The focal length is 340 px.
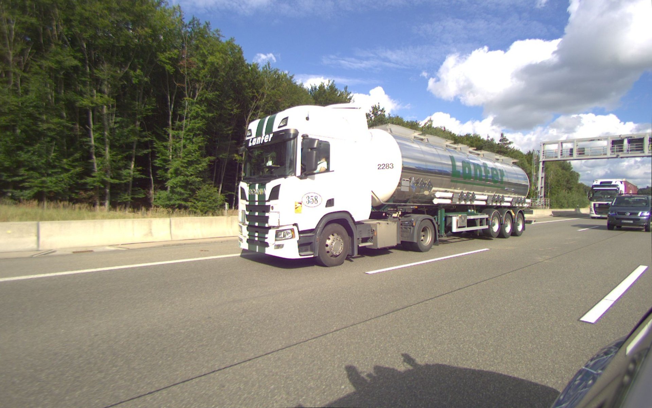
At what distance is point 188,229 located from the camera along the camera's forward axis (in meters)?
12.2

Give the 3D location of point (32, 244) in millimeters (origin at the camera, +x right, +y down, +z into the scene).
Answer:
(-7975, 1186, 9308)

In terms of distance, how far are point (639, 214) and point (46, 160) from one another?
4034cm

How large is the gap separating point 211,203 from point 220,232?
20943 mm

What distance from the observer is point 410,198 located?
10668 mm

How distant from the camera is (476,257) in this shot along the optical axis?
29.7 feet

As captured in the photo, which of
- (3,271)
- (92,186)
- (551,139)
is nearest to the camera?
(3,271)

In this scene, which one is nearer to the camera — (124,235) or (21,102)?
(124,235)

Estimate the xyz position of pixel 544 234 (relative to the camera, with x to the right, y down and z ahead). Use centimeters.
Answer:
(1017, 152, 1535)

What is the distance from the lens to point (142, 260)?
8232mm

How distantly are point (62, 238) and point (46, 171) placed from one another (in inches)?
896

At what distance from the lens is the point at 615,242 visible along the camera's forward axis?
1267cm

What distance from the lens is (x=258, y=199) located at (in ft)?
28.4

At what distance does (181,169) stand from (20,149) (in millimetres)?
12147

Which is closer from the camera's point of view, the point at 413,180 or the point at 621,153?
the point at 413,180

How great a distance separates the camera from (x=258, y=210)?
28.2 feet

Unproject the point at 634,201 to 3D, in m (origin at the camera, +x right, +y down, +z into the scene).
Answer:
(19.64, 0.06, 21.13)

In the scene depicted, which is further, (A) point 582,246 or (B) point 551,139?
(B) point 551,139

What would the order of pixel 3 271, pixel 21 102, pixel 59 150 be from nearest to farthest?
pixel 3 271, pixel 21 102, pixel 59 150

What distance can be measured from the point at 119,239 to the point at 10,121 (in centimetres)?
2487

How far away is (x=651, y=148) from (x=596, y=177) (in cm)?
1149

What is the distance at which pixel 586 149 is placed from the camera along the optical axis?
4675 centimetres

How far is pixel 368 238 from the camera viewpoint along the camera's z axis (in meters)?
9.46
